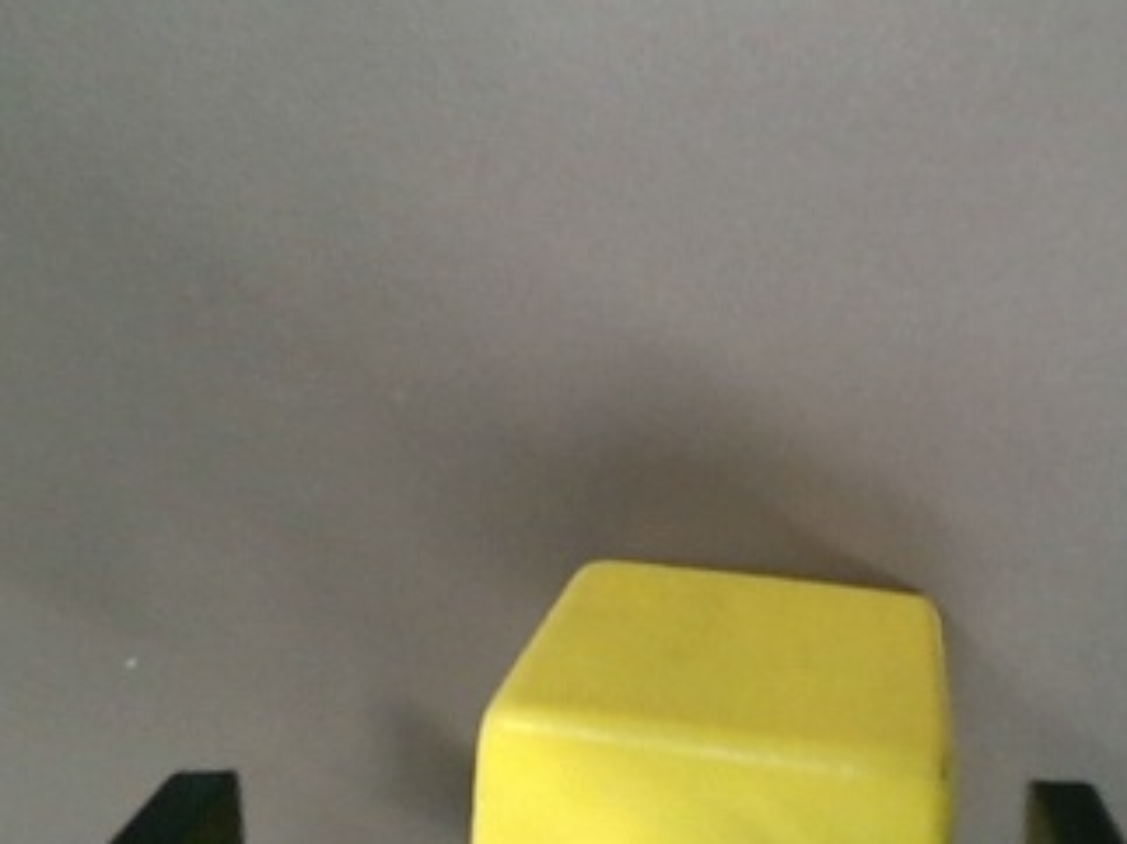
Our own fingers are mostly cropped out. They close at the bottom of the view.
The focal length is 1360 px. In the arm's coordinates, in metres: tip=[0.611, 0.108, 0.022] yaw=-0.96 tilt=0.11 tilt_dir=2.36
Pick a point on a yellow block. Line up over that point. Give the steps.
Yellow block: pixel (715, 754)
Where the gripper would land: (647, 817)
Gap right in the picture ≈ 0.012 m
Gap up in the picture ≈ 0.020 m
Picture right, in the arm's axes = (cos(yaw), sin(yaw)) = (cos(-0.96), sin(-0.96)) = (0.574, -0.819)
Picture up, in the arm's axes = (-sin(yaw), cos(yaw)) = (0.819, 0.574)
Move = gap right * picture right + gap up * picture up = 0.012 * (0.574, -0.819) + 0.020 * (0.819, 0.574) = (0.023, 0.002) m
Goal = tip + move = (0.611, 0.108) + (0.023, 0.002) = (0.634, 0.110) m
Length of the move = sqrt(0.023^2 + 0.002^2) = 0.023 m
Lined up before the move (within 0.02 m)? 0.023 >= 0.02, so no
